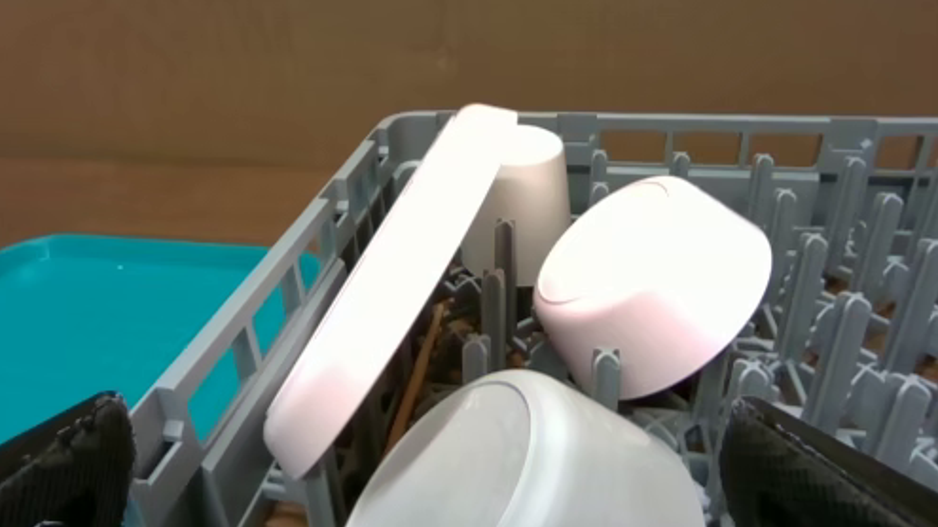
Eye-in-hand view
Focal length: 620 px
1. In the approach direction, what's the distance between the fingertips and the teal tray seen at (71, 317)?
~29.7 centimetres
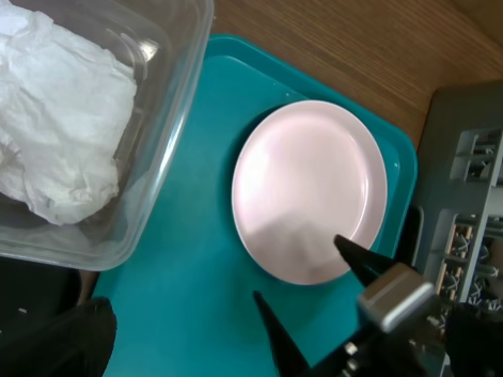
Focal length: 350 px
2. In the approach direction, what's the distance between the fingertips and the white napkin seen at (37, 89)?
~16.6 centimetres
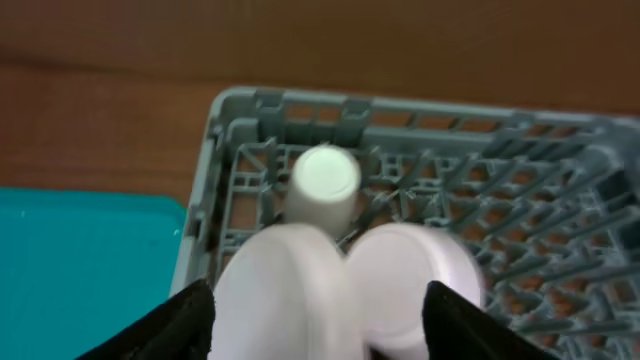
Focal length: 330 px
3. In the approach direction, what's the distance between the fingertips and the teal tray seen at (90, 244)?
~21.2 centimetres
